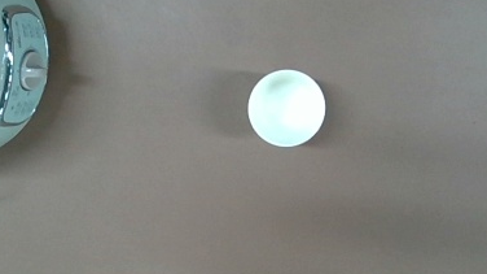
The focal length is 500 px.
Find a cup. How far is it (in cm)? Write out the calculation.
Location: (286, 104)
Edge pixels: (286, 69), (286, 146)
Span in pixels = 146 - 69 = 77 px
Physical span ≈ 7.7 cm
Depth = focal length * physical span / span in pixels = 500 * 7.7 / 77 = 50.0 cm
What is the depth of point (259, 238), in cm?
61.1
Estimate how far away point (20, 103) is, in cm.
50.6
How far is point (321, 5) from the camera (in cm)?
56.4
